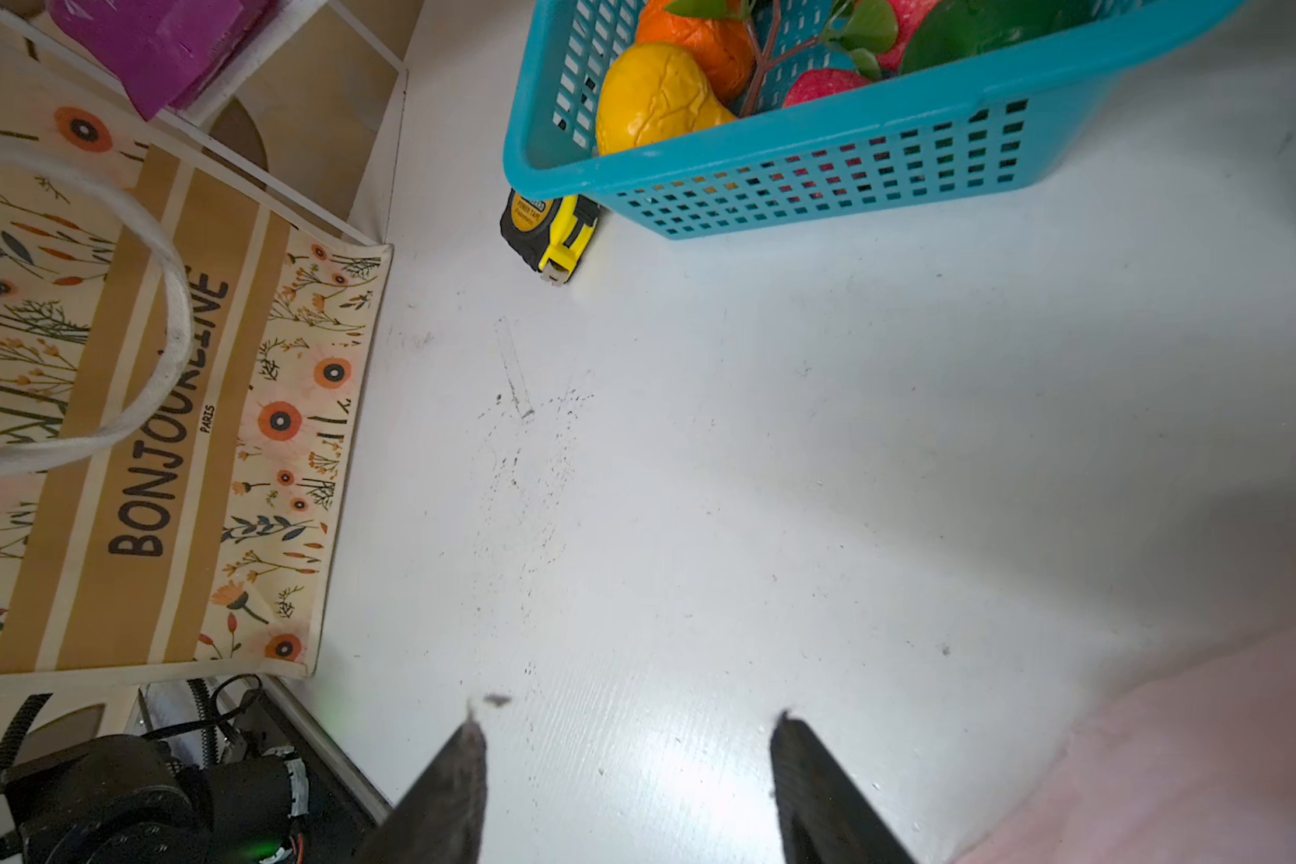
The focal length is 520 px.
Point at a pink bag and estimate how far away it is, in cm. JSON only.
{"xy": [163, 43], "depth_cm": 30.5}
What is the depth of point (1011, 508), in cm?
21.1
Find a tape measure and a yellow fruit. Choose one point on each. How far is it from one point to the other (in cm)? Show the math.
Tape measure: pixel (547, 228), depth ≈ 34.1 cm
Yellow fruit: pixel (656, 105), depth ≈ 24.8 cm
Gap in the image plane ≈ 6.8 cm
Depth gap = 34.1 - 24.8 = 9.3 cm
Total distance = sqrt(gap in the image plane^2 + depth gap^2) = sqrt(6.8^2 + 9.3^2) = 11.5 cm
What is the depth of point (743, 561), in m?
0.262
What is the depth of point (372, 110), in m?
0.575
